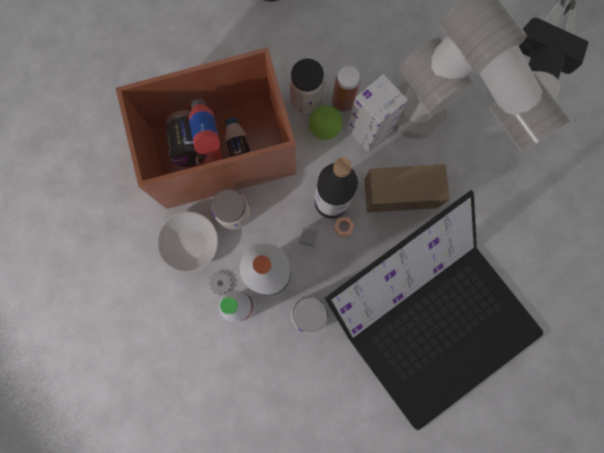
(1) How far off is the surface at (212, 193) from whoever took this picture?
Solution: 46.4 inches
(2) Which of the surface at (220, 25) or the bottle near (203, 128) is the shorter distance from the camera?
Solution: the bottle near (203, 128)
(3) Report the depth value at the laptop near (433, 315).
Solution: 45.6 inches
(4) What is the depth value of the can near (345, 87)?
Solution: 43.6 inches
